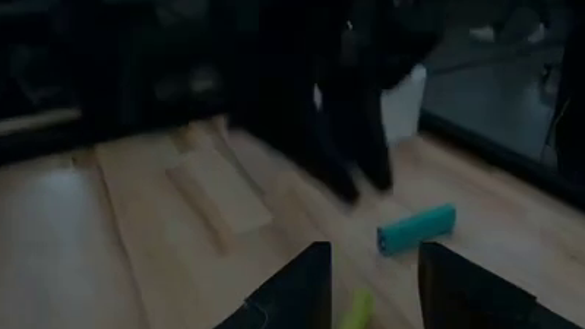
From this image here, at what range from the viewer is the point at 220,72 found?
0.787 ft

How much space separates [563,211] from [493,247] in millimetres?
96

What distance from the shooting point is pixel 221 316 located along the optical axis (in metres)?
0.358

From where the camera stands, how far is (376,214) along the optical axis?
45.9 centimetres

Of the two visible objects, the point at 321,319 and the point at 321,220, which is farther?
the point at 321,220

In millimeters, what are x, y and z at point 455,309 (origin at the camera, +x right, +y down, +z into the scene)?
(28, 25, 78)

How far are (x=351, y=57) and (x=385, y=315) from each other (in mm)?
192

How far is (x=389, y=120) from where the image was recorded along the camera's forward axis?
0.578m

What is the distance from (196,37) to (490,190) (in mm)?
370

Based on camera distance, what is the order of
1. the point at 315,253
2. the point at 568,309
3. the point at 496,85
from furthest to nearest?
the point at 496,85, the point at 568,309, the point at 315,253

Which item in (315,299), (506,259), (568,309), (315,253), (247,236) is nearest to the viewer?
(315,299)

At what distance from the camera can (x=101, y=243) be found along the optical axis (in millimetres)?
456

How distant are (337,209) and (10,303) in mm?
287

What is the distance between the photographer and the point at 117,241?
45.6 cm

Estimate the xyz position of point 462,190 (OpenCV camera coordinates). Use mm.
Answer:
(178, 27, 482)

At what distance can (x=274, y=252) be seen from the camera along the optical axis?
0.420 m

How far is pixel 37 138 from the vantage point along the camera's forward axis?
651 mm

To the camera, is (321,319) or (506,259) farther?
(506,259)

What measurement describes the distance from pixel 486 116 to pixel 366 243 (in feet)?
8.449

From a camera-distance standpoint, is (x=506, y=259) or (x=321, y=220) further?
(x=321, y=220)

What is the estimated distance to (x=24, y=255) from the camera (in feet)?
1.479

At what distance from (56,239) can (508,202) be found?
17.36 inches

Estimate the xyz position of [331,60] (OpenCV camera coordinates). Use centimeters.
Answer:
(2.1, -5.6, 25.7)
